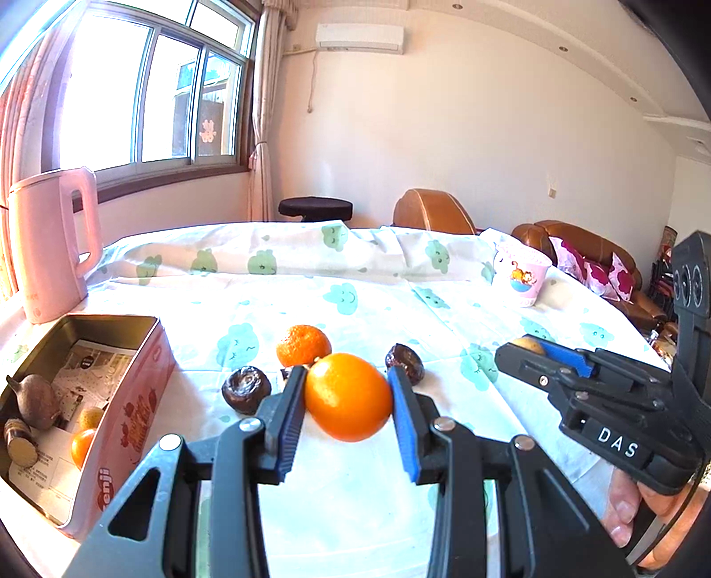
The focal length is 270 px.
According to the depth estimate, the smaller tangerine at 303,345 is twenty-one centimetres from the camera.
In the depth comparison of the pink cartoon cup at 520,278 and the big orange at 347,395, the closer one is the big orange.
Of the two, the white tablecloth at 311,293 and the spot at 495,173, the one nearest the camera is the white tablecloth at 311,293.
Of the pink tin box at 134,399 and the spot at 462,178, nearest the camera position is the pink tin box at 134,399.
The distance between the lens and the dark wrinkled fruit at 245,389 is eighteen centimetres.
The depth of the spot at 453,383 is twenty-three centimetres.
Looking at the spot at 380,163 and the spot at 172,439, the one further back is the spot at 380,163.
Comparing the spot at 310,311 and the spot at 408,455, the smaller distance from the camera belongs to the spot at 408,455.
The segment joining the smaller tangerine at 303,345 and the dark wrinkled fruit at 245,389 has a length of six centimetres.
